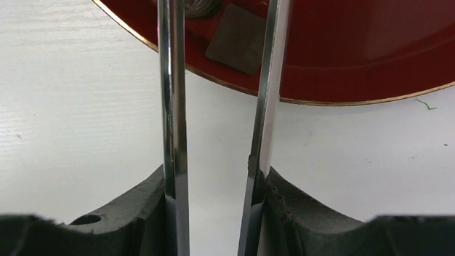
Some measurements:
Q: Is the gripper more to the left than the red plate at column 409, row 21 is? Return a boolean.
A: True
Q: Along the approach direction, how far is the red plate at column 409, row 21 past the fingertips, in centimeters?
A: 6
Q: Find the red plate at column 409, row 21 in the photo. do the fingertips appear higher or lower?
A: Lower
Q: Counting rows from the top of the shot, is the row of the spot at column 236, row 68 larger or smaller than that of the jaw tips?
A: Smaller
